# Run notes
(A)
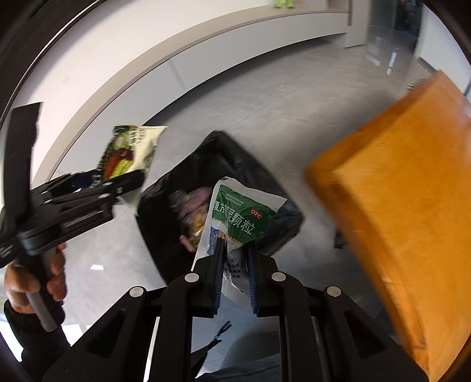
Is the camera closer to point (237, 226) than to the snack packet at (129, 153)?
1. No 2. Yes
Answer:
2
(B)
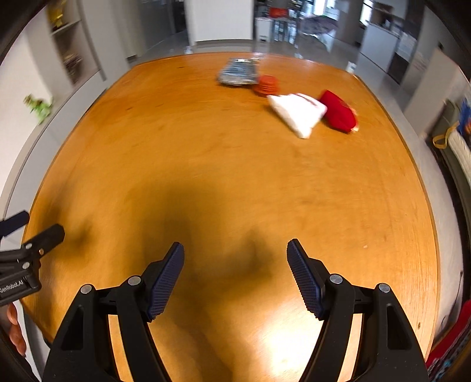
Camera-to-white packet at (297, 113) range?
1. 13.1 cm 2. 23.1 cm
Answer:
2
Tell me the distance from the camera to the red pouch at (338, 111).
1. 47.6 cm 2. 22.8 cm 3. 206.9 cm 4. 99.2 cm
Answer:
2
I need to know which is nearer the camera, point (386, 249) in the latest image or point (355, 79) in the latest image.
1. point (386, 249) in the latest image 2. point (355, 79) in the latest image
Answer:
1
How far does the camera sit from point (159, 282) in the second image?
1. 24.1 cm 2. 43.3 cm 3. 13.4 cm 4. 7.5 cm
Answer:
4
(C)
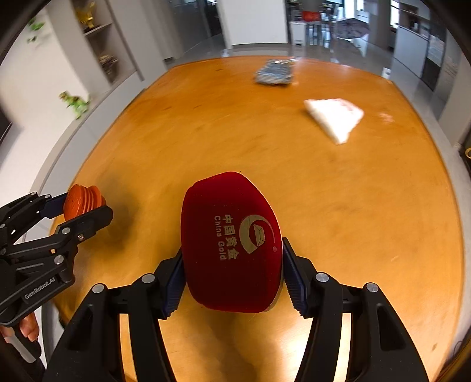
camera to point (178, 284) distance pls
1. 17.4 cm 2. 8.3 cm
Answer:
2
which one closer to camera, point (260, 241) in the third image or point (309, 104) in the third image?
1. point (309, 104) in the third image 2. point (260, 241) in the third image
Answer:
2
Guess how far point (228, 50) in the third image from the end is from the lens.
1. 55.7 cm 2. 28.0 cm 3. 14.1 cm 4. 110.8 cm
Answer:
1
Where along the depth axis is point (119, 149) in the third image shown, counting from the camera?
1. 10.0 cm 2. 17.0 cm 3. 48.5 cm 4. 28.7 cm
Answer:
4
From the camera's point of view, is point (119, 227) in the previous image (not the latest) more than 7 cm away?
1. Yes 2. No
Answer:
1
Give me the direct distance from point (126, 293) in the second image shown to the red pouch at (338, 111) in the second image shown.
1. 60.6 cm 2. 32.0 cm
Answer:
2
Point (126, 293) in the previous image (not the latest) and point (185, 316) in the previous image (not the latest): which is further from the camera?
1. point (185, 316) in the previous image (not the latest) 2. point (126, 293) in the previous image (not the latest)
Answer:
1
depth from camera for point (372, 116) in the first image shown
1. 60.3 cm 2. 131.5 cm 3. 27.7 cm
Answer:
1
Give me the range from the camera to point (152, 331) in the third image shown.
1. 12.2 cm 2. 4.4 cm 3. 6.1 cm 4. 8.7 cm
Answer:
2
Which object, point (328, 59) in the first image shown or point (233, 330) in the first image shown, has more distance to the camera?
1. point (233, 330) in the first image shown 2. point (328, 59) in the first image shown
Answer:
2
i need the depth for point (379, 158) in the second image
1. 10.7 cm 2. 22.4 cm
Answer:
2
